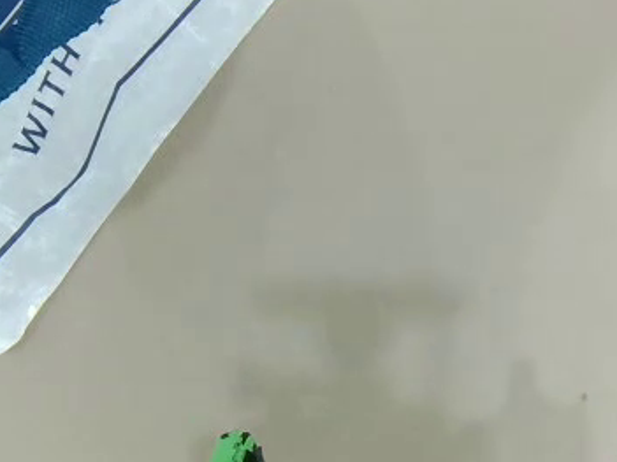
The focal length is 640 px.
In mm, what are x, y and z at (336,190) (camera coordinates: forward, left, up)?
(257, -11, 16)

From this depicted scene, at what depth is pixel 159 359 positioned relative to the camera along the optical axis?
248 millimetres

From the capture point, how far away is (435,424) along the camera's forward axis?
239mm

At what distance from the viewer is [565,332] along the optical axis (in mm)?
243

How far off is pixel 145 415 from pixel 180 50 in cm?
14.5

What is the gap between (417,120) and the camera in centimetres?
26.0

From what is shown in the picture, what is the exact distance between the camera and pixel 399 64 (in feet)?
0.870

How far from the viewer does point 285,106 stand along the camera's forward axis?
10.39 inches

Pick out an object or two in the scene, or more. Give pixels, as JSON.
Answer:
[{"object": "bag", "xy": [11, 81]}]

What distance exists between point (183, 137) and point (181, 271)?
0.184 feet

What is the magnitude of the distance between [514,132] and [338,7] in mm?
95

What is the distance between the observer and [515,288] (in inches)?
9.71

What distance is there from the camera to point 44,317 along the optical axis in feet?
0.832

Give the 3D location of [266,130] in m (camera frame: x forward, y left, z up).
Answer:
(0.262, 0.018, 0.042)

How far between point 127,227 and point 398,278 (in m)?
0.113
